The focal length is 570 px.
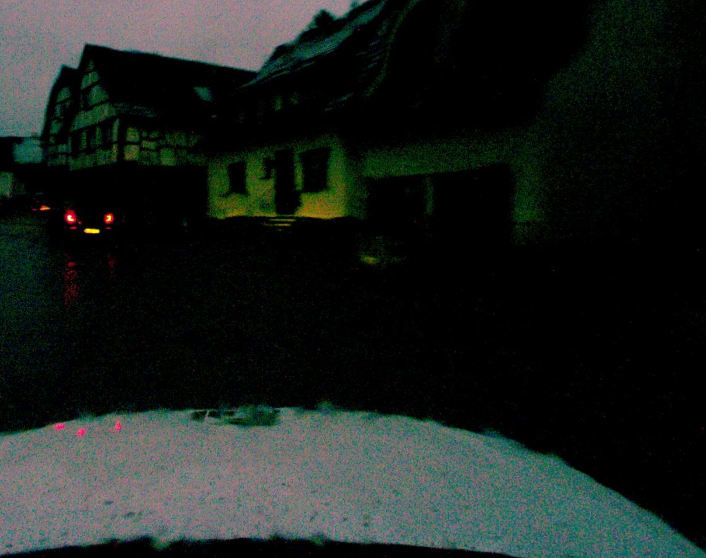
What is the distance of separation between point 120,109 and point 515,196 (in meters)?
18.3

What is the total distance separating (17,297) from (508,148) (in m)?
10.1

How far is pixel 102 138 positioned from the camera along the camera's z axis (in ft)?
81.8

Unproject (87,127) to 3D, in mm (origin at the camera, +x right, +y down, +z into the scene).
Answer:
(-13570, -7521, 26268)

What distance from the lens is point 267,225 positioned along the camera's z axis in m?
20.0

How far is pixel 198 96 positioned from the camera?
2728 cm

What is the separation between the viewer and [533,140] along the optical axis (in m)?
12.3

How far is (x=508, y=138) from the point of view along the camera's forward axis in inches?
501

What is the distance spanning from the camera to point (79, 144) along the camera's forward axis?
27.7 m

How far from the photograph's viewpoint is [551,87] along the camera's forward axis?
12.0 metres

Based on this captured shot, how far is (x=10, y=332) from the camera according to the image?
247 inches

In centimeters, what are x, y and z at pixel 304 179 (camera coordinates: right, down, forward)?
(-169, -330, 1907)

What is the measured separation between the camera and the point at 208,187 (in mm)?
25254

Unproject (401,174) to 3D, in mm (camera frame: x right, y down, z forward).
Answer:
(1182, -2745, 15488)
